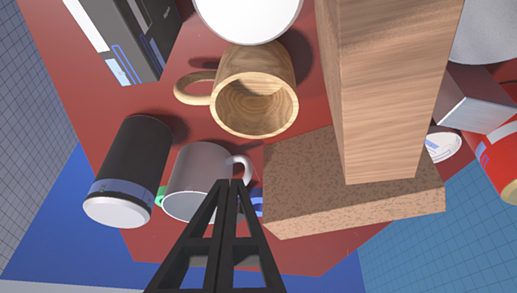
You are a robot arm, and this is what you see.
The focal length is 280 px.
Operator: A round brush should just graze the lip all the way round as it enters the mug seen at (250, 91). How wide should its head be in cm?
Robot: 7.0
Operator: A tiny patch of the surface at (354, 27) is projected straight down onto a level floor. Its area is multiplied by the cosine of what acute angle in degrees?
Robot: 0
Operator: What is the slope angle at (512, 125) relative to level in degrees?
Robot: 90
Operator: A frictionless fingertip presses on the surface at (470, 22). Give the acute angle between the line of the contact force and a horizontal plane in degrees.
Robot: 30
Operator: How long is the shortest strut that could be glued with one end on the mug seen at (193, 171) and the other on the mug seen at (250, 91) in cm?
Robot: 7.5
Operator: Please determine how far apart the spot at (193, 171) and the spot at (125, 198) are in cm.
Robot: 9.1
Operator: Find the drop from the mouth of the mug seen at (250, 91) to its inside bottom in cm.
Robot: 5.7
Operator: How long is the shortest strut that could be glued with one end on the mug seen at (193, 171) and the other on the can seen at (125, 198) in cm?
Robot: 1.2
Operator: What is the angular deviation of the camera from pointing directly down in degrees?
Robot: 50
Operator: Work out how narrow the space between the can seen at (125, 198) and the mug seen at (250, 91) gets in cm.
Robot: 8.5
